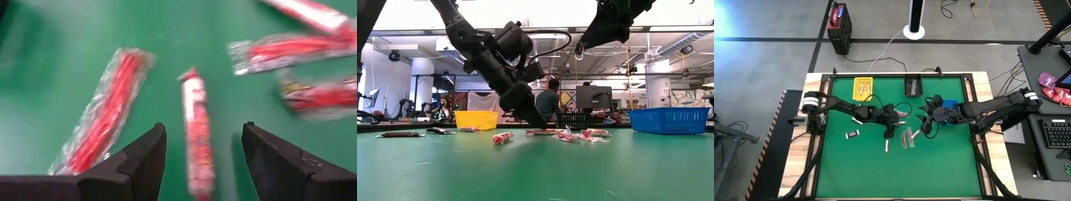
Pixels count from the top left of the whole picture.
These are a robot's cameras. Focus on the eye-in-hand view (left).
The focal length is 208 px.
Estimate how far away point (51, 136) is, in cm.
13.0
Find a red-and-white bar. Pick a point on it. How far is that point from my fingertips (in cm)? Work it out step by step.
Where the fingertips would meet: at (205, 132), depth ≈ 11.0 cm
Red-and-white bar: at (197, 123), depth ≈ 11.5 cm
Ahead = object depth - fingertip depth = 11.5 - 11.0 = 0.5 cm
Right of the fingertips ≈ -0.4 cm
Down from the fingertips ≈ -0.4 cm
Total distance = √(ahead² + right² + down²) = √(0.5² + (-0.4)² + (-0.4)²) = 0.8 cm
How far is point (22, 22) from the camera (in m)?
0.17
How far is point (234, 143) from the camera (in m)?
0.12
